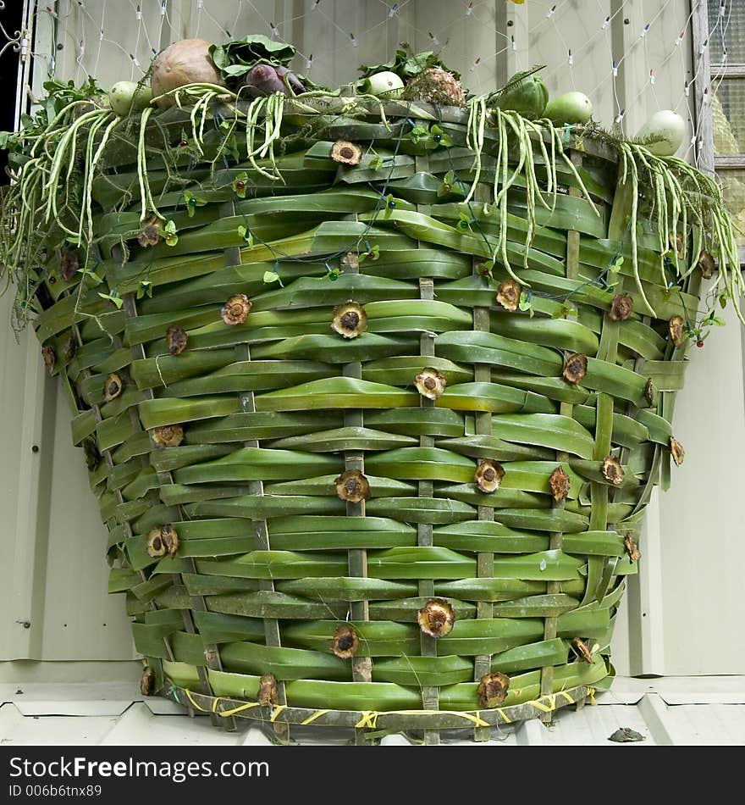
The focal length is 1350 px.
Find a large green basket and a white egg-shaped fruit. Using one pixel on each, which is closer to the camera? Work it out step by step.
Large green basket: pixel (370, 413), depth ≈ 301.9 cm
White egg-shaped fruit: pixel (663, 133), depth ≈ 337.9 cm
Compare the depths: 301.9 < 337.9
Closer: large green basket
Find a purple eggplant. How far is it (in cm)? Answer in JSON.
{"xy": [270, 80], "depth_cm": 308.6}
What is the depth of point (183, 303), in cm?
311.9
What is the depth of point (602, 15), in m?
3.967
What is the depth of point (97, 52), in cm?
390.5
